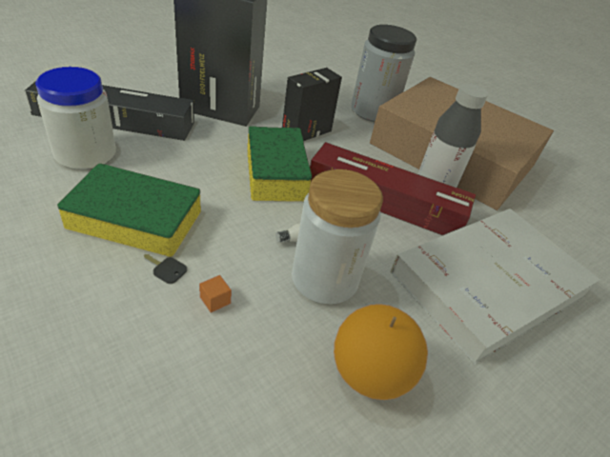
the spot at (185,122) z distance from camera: 578 mm.
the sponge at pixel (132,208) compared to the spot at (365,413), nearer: The spot at (365,413).
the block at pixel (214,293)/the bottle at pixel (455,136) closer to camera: The block.
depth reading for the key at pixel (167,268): 434 mm.
